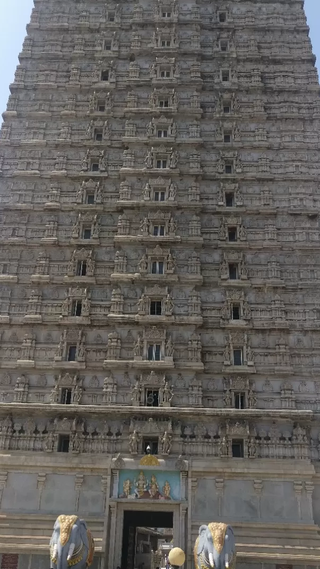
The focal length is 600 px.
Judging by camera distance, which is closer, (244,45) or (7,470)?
(7,470)

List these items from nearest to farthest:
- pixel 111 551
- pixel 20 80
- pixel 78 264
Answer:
pixel 111 551 → pixel 78 264 → pixel 20 80

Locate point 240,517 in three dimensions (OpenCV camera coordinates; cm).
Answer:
(337, 968, 2575)

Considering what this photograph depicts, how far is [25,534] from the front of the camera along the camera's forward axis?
83.6 feet

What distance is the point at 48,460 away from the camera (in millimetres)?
26680

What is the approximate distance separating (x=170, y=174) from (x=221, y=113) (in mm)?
5770

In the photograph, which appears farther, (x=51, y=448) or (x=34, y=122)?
(x=34, y=122)

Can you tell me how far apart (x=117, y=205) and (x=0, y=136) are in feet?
29.4

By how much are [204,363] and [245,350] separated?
2.17 meters

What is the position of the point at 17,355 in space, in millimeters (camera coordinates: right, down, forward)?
(-6980, 3475, 29667)

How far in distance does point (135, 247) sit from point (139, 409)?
29.8 ft

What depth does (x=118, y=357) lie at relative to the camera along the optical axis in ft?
96.2

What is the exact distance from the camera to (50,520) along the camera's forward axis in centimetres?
2576

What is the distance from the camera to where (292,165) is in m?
34.6

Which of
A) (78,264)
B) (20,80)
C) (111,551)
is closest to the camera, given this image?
(111,551)

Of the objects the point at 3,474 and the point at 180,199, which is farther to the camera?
the point at 180,199

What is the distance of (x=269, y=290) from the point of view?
31.0 m

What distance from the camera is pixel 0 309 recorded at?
3058 centimetres

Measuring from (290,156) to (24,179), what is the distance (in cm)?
1570

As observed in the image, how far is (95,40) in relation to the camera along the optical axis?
3928cm

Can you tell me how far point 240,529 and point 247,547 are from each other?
2.27ft

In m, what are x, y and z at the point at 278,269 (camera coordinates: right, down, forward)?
(6.25, -0.81, 31.51)

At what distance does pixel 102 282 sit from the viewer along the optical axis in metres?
31.3
